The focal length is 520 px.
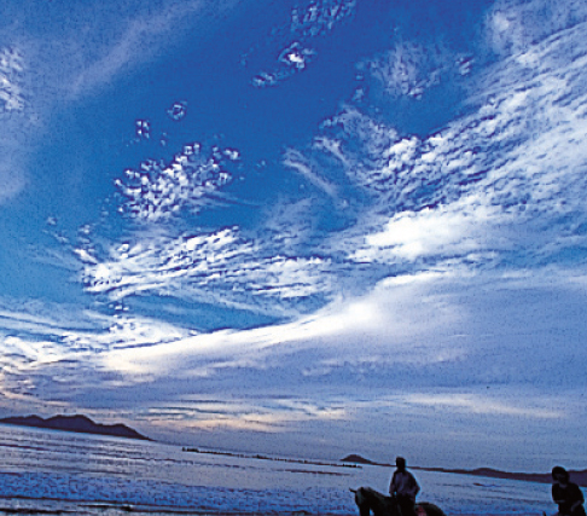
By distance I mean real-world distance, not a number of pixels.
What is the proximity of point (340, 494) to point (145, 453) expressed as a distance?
151 feet

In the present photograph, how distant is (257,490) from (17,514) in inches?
785

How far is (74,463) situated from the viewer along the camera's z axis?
127 ft

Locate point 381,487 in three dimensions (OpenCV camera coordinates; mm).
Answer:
(9484, 25476, 57436)

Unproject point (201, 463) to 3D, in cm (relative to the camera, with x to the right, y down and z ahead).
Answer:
(-1174, 2597, 6381)

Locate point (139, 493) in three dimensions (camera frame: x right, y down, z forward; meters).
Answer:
(-7.41, 11.33, 24.03)

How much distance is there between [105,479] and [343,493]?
1704 centimetres

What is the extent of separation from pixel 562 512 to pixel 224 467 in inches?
2262

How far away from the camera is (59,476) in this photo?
2749cm

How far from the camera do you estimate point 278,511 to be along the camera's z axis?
22.9 m

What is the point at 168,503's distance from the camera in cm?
2193

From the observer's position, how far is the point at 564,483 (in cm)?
843

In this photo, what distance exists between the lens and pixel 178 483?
31.1 metres

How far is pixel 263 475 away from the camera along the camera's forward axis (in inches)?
2001

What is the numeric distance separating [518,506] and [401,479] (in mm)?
38399

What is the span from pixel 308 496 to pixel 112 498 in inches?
571

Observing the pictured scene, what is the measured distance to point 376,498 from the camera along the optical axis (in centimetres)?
1023

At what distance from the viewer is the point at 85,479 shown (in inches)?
1099
